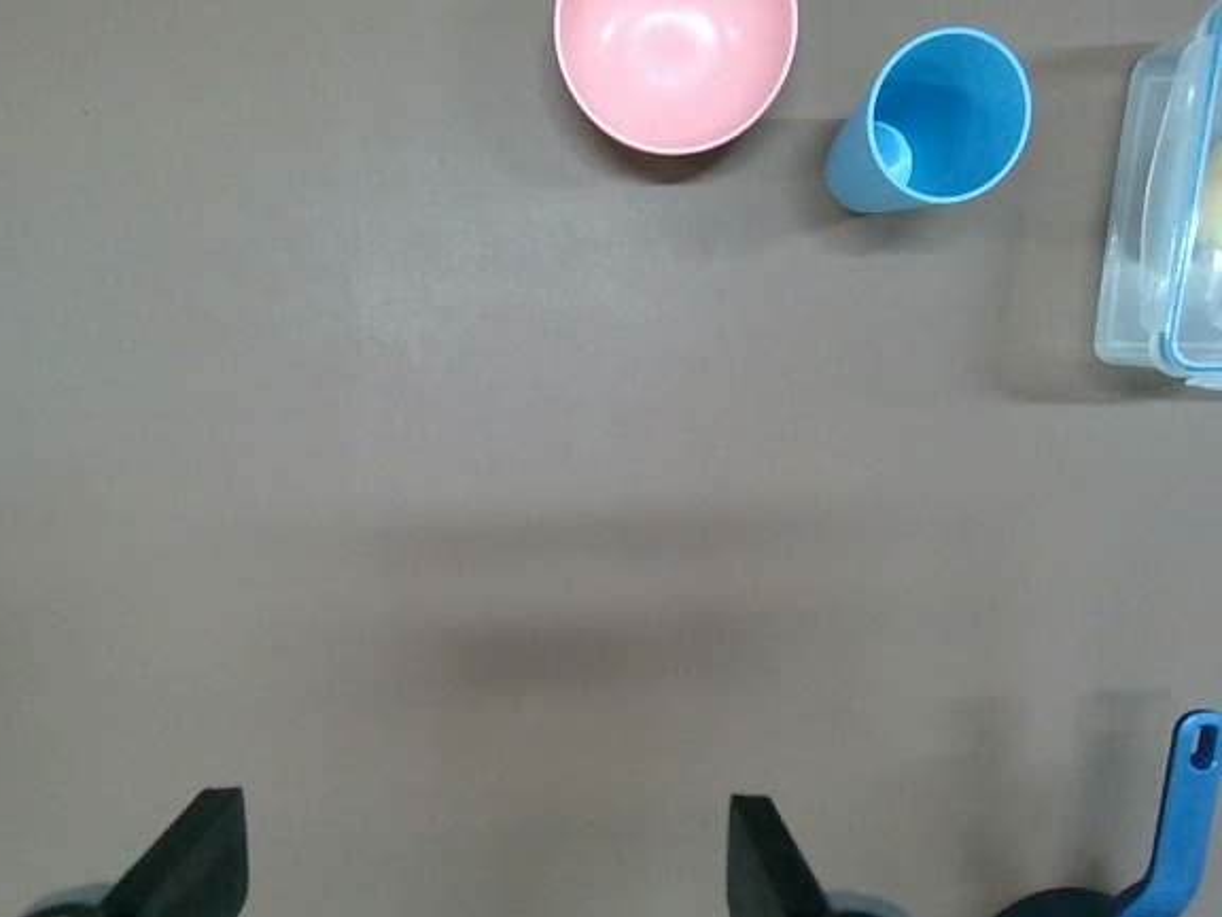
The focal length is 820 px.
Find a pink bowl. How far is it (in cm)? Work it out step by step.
Position in the image: (673, 75)
Opposite edges: (565, 77), (783, 77)
Span in the image = 783 - 565 = 218 px
True span ≈ 12.3 cm
Depth = focal length × true span / span in the image = 820 × 12.3 / 218 = 46.3 cm
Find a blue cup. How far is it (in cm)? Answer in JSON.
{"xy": [936, 132], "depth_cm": 47.8}
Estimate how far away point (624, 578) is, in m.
0.559
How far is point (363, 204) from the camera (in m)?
0.517
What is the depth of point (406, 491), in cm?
54.8
